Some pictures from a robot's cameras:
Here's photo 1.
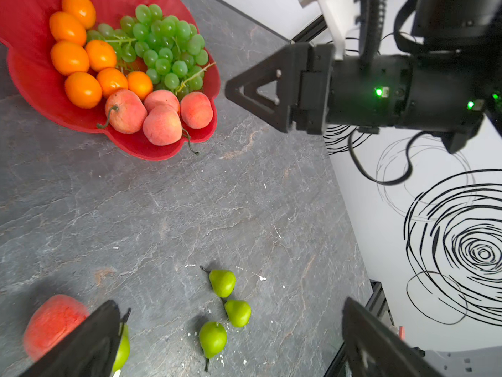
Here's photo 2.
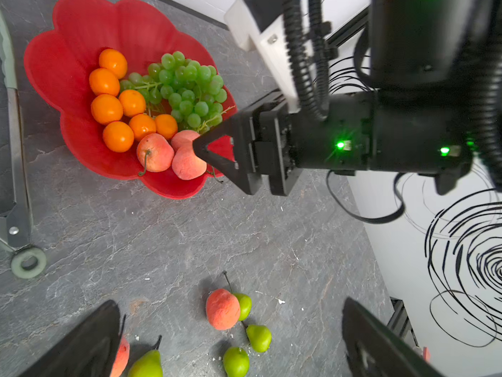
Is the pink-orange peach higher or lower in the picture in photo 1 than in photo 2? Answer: higher
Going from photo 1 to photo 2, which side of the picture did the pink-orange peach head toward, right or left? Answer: right
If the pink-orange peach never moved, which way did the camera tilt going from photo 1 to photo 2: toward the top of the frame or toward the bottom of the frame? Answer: toward the top of the frame
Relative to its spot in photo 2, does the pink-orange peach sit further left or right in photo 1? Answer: left
